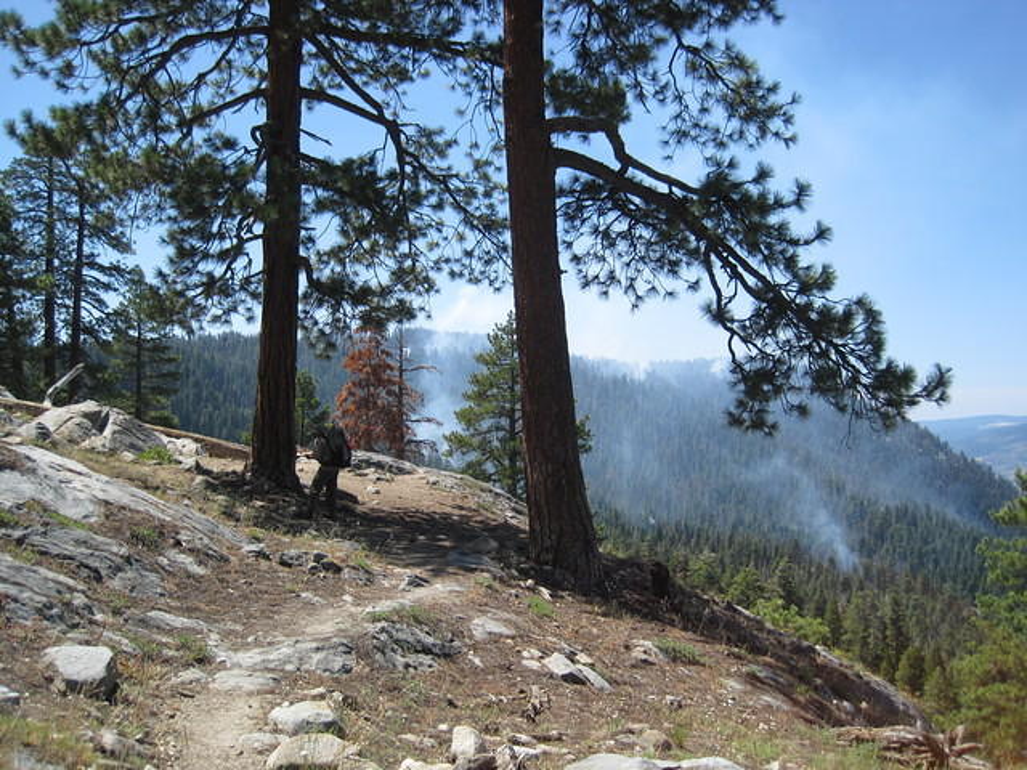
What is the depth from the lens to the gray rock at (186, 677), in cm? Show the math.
Edges: (171, 677), (209, 677)
True span parallel to the image plane ≈ 19.2 cm
Span in the image = 209 - 171 = 38 px
Focal length ≈ 670 px
Depth = focal length · true span / span in the image = 670 · 19.2 / 38 = 338.5 cm
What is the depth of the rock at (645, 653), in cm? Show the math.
Edges: (629, 654), (668, 659)
True span parallel to the image plane ≈ 33.2 cm
Span in the image = √((668 - 629)² + (659 - 654)²) = 39 px
Depth = focal length · true span / span in the image = 670 · 33.2 / 39 = 570.4 cm
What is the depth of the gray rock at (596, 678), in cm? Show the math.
Edges: (575, 666), (609, 691)
True span parallel to the image plane ≈ 30.0 cm
Span in the image = √((609 - 575)² + (691 - 666)²) = 42 px
Depth = focal length · true span / span in the image = 670 · 30.0 / 42 = 478.6 cm
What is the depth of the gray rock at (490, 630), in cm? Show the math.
Edges: (469, 629), (515, 629)
True span parallel to the image plane ≈ 36.0 cm
Span in the image = 515 - 469 = 46 px
Depth = focal length · true span / span in the image = 670 · 36.0 / 46 = 524.3 cm
